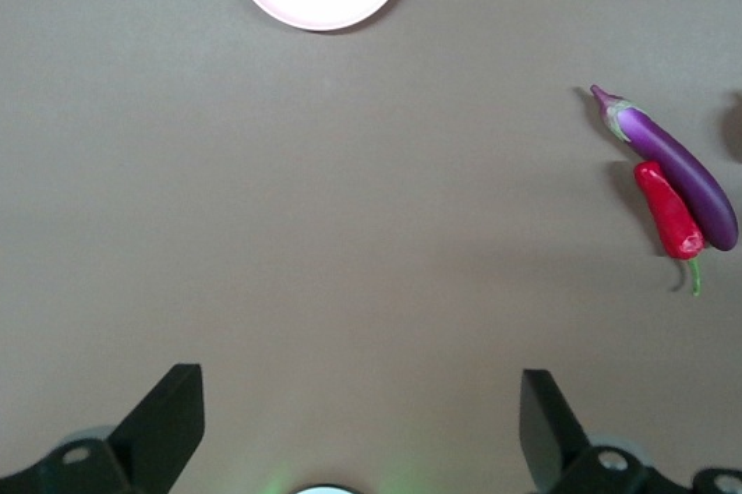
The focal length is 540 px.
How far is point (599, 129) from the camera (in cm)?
62.3
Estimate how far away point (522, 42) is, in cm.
60.7
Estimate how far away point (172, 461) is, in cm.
13.2
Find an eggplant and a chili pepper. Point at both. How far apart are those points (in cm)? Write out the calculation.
Eggplant: pixel (706, 200), depth ≈ 57.9 cm
Chili pepper: pixel (681, 237), depth ≈ 59.1 cm
Offset across the image ≈ 4.7 cm
Depth offset = 59.1 - 57.9 = 1.2 cm
Straight-line distance = √(offset across the image² + depth offset²) = √(4.7² + 1.2²) = 4.9 cm
